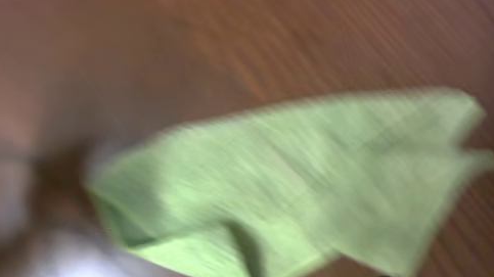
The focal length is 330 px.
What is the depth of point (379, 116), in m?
0.28
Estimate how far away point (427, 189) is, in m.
0.28
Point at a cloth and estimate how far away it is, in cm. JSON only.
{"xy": [292, 193], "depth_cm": 29.0}
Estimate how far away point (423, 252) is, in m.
0.27
